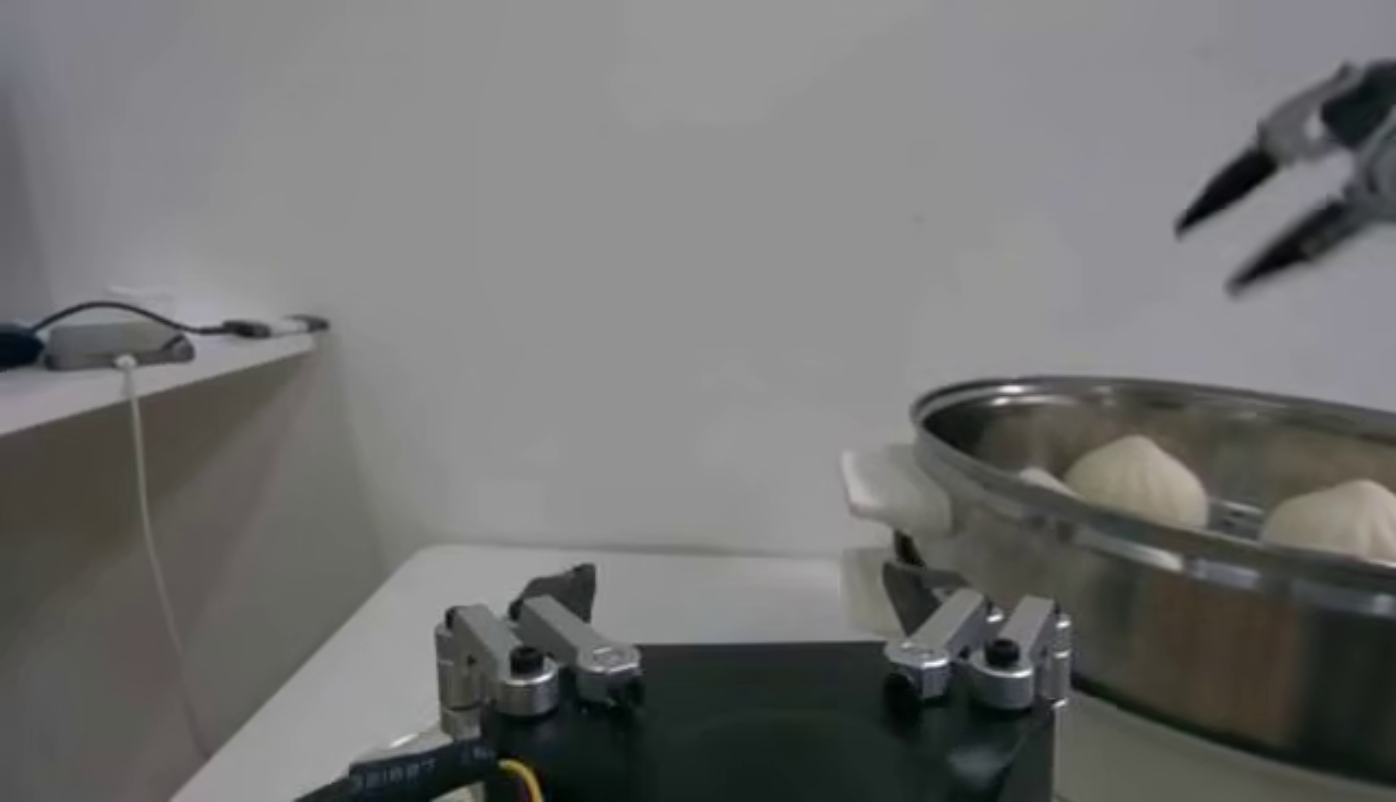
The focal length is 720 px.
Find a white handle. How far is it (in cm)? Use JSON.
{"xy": [895, 493], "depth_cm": 32.9}
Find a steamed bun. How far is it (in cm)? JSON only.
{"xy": [1126, 478], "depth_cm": 40.1}
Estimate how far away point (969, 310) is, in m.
0.637
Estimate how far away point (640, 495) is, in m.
0.696
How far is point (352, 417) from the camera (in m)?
0.692
